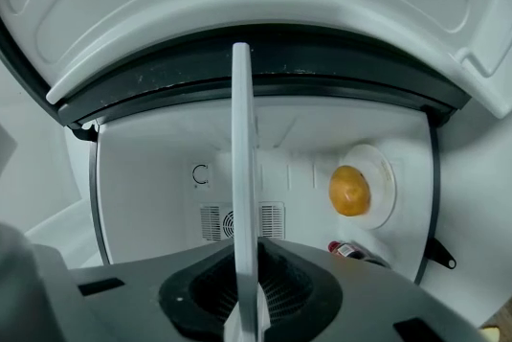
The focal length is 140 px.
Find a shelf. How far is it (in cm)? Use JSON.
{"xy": [242, 211], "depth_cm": 7.2}
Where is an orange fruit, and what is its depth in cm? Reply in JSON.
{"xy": [350, 192], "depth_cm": 21.8}
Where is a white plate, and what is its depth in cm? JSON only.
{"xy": [381, 181], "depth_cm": 19.0}
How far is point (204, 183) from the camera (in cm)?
33.4
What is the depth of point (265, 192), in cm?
33.0
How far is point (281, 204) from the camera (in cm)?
32.5
